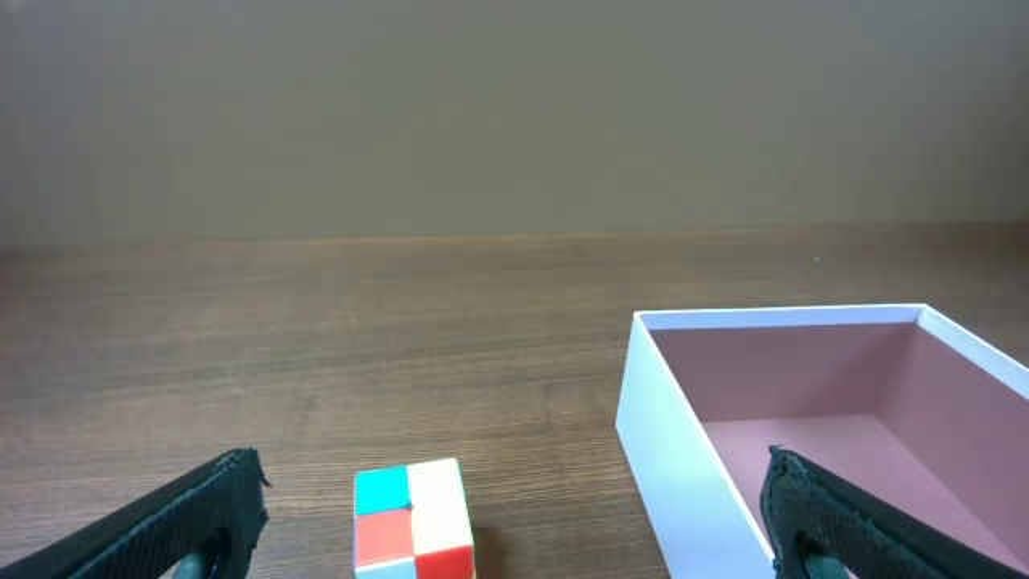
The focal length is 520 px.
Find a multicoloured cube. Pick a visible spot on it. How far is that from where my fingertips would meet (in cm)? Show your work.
Where the fingertips would meet: pixel (510, 475), depth ≈ 9.5 cm
Multicoloured cube: pixel (412, 525), depth ≈ 22.4 cm
Ahead = object depth - fingertip depth = 22.4 - 9.5 = 12.9 cm
Right of the fingertips ≈ -4.3 cm
Down from the fingertips ≈ 6.7 cm
Distance = √(ahead² + right² + down²) = √(12.9² + (-4.3)² + 6.7²) = 15.2 cm
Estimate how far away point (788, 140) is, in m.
0.63
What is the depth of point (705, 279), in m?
0.54
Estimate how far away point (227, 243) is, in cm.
58.4
